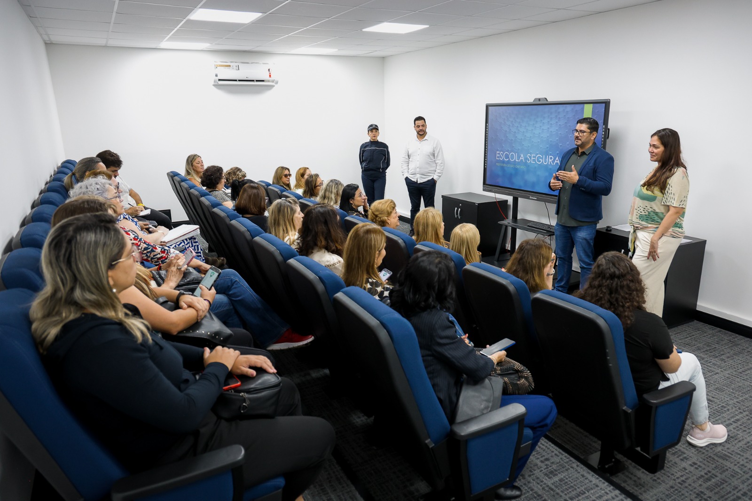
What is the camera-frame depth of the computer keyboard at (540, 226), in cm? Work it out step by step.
Edges: (527, 224), (554, 230)
Physical size parallel to the image plane ≈ 30.4 cm
Apparent size = √((554 - 527)² + (230 - 224)²) = 28 px
Focal length ≈ 480 px
Distance = focal length · physical size / apparent size = 480 · 30.4 / 28 = 521.1 cm
